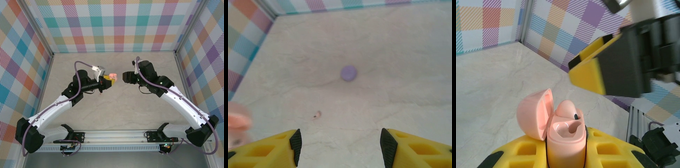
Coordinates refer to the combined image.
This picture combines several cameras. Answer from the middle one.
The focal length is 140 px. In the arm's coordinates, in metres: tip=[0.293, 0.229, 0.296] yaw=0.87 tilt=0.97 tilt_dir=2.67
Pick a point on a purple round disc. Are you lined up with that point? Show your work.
Purple round disc: at (348, 73)
Where the gripper would land if it went straight down: (378, 148)
Gap right in the image ≈ -0.057 m
Gap up in the image ≈ 0.211 m
Image right, in the arm's axes = (cos(yaw), sin(yaw)) = (cos(0.87), sin(0.87)) = (0.645, 0.764)
Image up, in the arm's axes = (-sin(yaw), cos(yaw)) = (-0.764, 0.645)
Move = gap right · image right + gap up · image up = -0.057 · (0.645, 0.764) + 0.211 · (-0.764, 0.645) = (-0.198, 0.093) m
Goal = tip + move = (0.293, 0.229) + (-0.198, 0.093) = (0.095, 0.322) m
Length of the move = √((-0.198)² + 0.093²) = 0.219 m
Lined up (within 0.02 m)? 0.219 ≥ 0.02, so no
